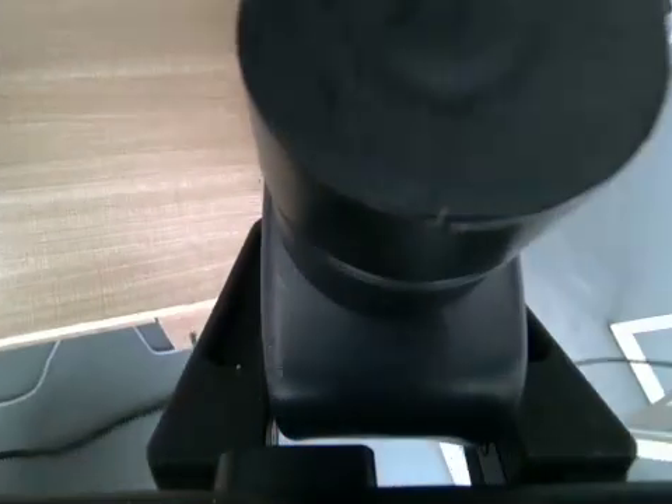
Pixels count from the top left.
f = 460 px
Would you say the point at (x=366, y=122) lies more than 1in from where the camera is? Yes.
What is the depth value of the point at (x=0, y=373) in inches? That's 35.9in.
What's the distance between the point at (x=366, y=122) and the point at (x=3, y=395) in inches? It comes to 45.1in.
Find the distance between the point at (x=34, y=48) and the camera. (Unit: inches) It's 17.9in away.
